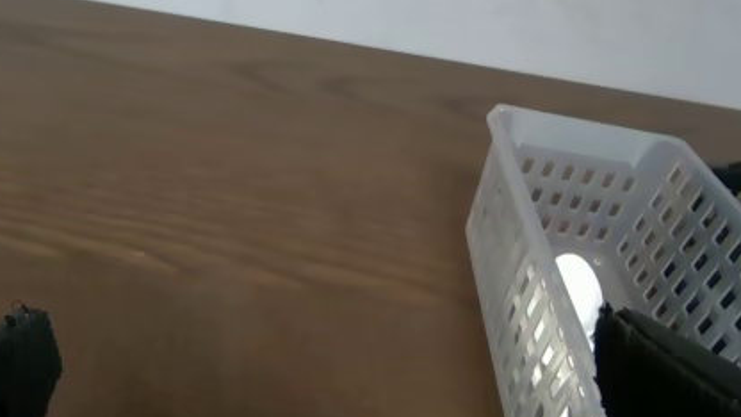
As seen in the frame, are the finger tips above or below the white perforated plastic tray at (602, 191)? below
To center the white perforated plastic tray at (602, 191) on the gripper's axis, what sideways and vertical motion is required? right 7.2 inches and down 4.8 inches
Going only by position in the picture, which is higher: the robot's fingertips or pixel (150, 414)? the robot's fingertips
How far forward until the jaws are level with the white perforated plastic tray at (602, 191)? 9.7 inches
